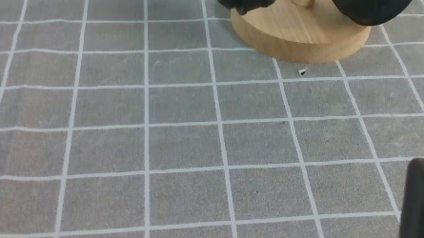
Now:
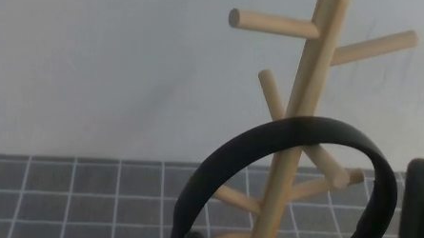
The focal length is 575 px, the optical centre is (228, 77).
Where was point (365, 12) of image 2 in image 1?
out of view
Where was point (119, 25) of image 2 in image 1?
out of view
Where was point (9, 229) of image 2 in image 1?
out of view
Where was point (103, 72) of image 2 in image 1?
out of view
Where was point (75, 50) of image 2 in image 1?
out of view
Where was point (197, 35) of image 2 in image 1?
out of view
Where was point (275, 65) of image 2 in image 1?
out of view
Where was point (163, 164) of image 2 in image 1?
out of view
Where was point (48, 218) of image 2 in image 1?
out of view
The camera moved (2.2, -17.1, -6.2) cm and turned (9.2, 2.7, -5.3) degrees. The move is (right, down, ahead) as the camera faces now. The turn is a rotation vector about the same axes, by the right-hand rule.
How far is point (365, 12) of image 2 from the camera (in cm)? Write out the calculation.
Match in image 1: out of view, so can't triangulate
Estimated depth ≈ 58.2 cm
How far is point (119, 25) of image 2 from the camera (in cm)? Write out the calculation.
Match in image 1: out of view, so can't triangulate
Estimated depth ≈ 56.7 cm
